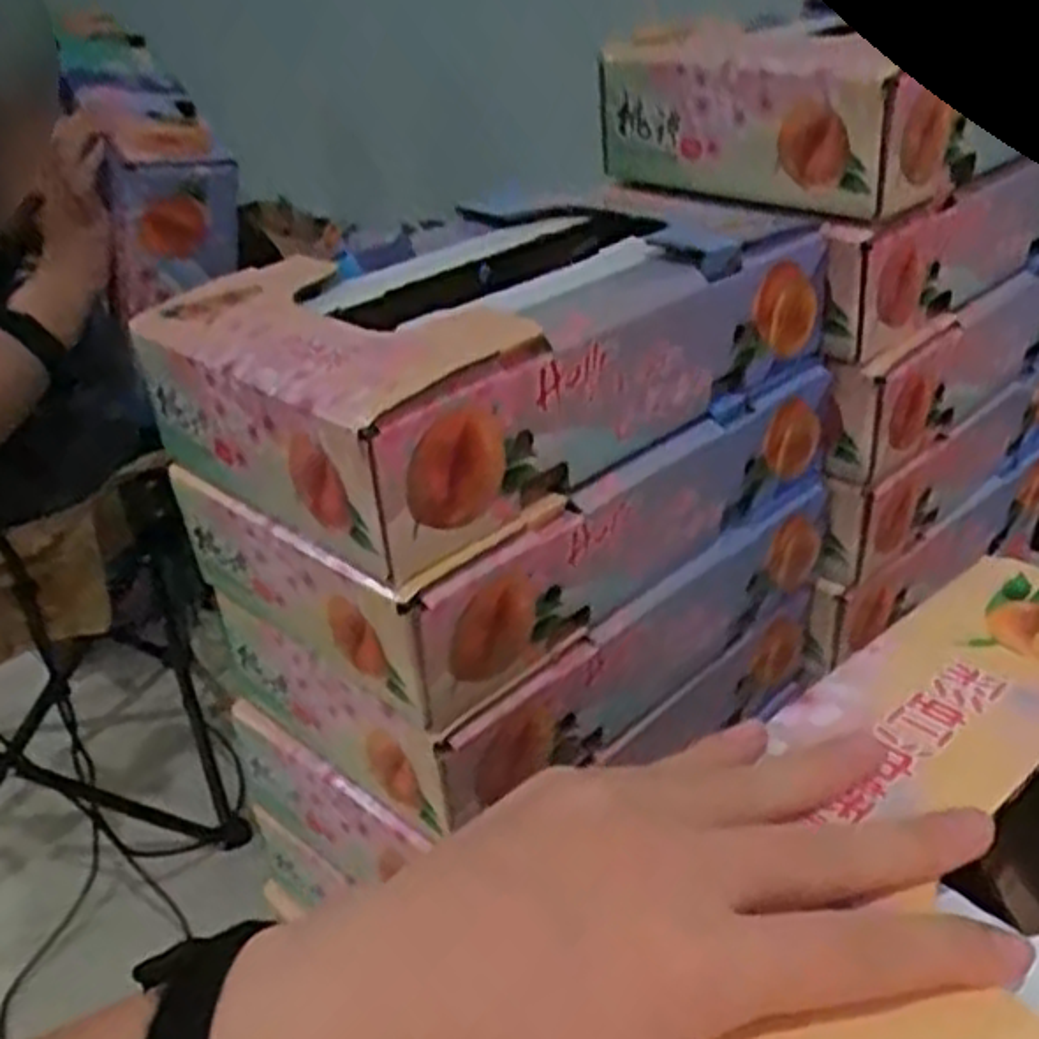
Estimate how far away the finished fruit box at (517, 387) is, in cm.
73.2
